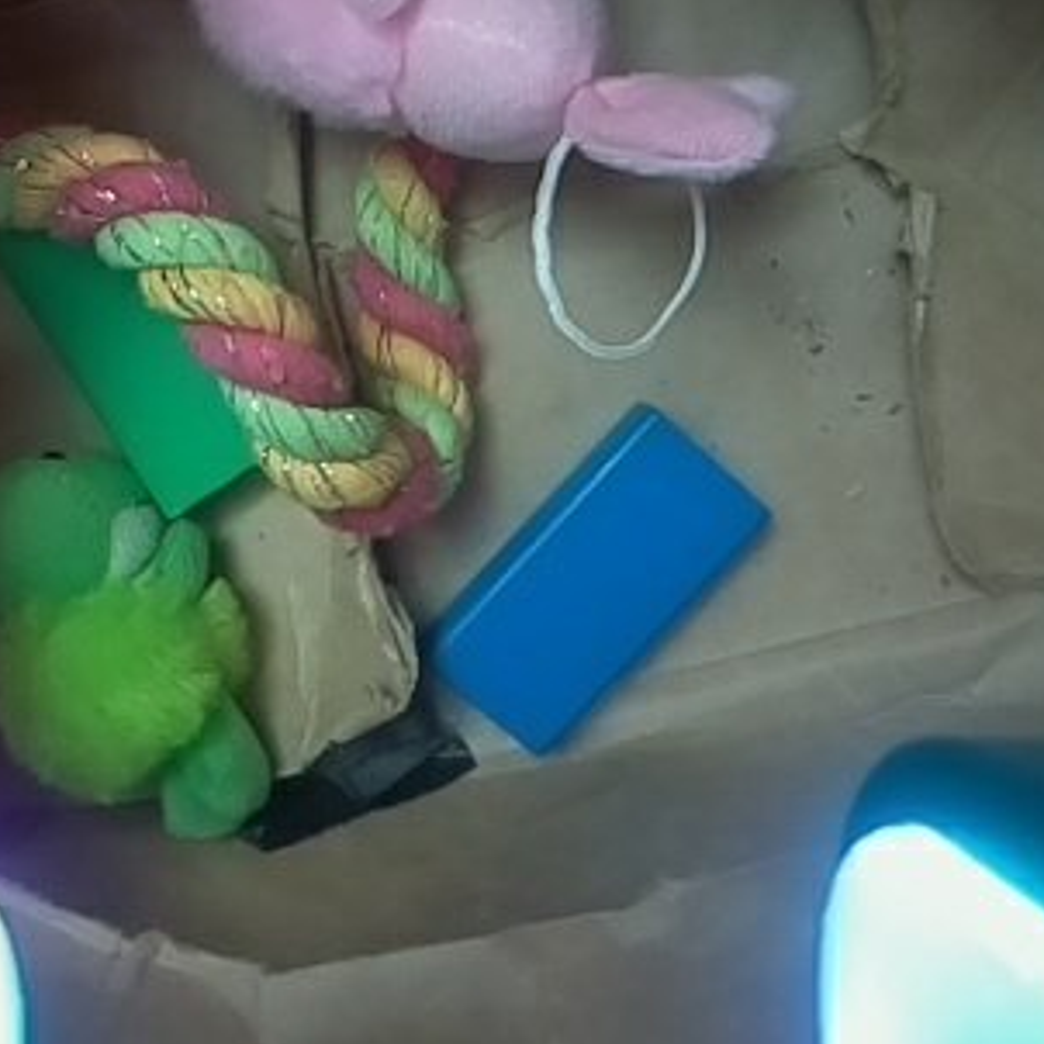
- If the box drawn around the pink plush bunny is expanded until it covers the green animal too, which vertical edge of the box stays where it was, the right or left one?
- Right.
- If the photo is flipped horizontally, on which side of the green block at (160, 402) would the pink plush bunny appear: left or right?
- Left.
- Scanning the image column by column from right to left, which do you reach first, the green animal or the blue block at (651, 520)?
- The blue block.
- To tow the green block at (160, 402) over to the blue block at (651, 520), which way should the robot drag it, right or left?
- Right.
